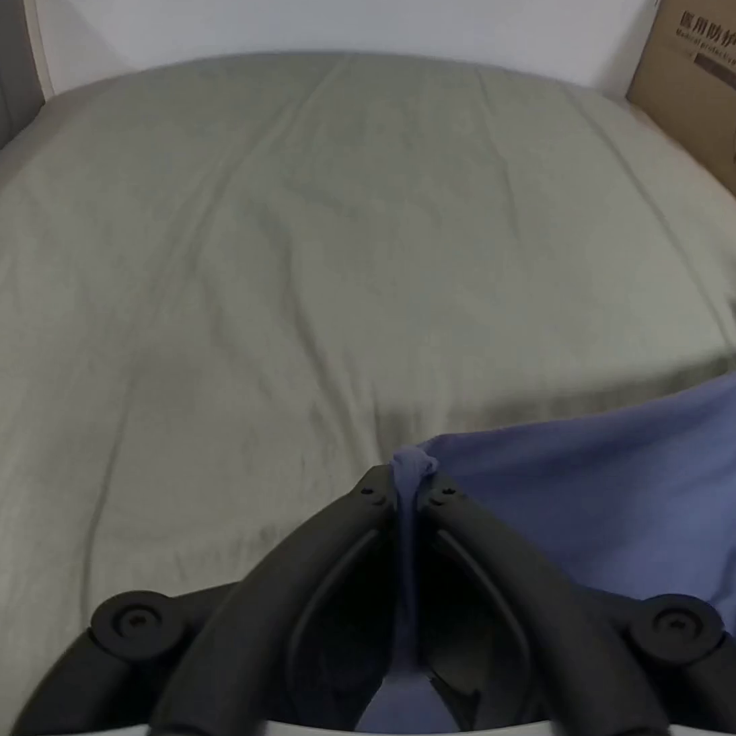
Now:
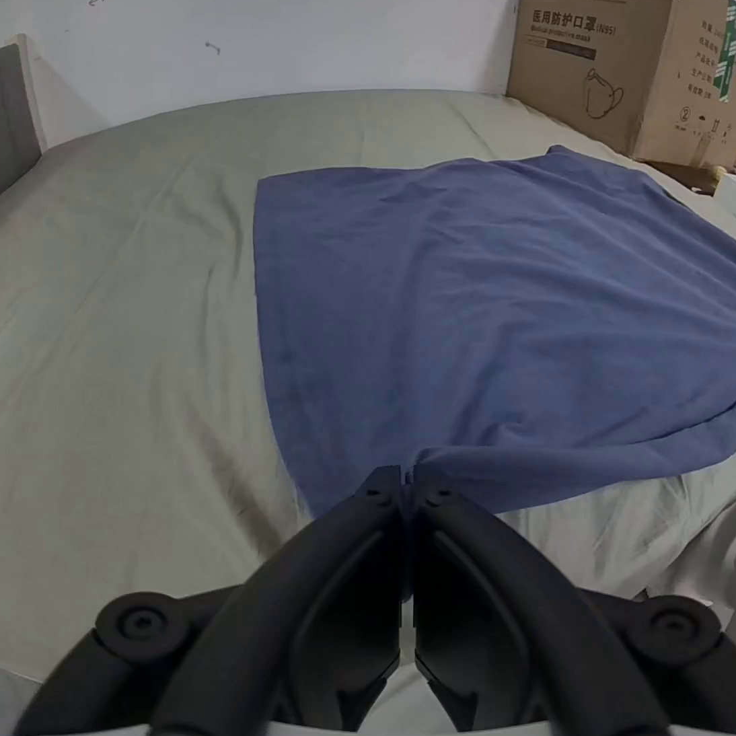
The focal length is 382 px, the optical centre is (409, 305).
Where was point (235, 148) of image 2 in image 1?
[307, 156]
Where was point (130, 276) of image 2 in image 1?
[147, 526]
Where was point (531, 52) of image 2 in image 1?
[671, 60]
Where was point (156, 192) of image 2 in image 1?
[173, 249]
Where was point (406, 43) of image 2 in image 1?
[528, 14]
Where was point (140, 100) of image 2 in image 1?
[171, 40]
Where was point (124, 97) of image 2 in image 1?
[151, 36]
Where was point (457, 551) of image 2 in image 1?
on the gripper
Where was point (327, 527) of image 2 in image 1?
on the gripper
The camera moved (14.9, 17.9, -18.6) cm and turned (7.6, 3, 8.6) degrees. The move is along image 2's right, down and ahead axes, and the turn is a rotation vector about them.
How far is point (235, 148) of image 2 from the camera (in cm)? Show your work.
In image 1: (307, 156)
Lens distortion: too large to triangulate
Depth ≈ 57.2 cm
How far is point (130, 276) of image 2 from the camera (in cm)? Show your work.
In image 1: (147, 526)
Lens distortion: too large to triangulate
Depth ≈ 30.6 cm
